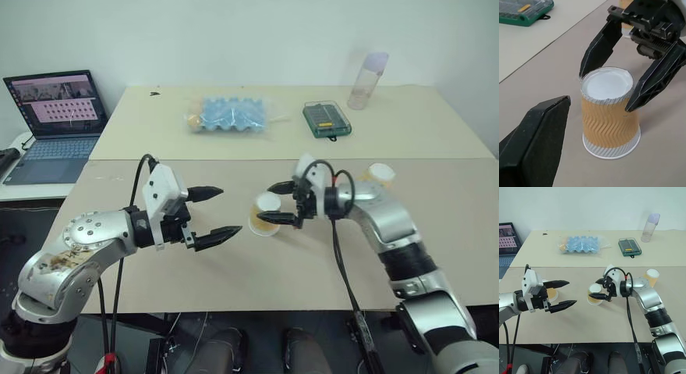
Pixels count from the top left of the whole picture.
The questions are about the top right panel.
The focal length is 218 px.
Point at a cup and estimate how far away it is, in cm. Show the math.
Pixel: (609, 113)
Endpoints: (582, 114), (637, 112)
Span in the image = √((637 − 582)² + (114 − 112)²) = 55 px
True span ≈ 5.3 cm
Depth = focal length × true span / span in the image = 218 × 5.3 / 55 = 21.0 cm
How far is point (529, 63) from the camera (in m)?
0.365
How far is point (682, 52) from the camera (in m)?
0.197
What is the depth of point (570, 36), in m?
0.431
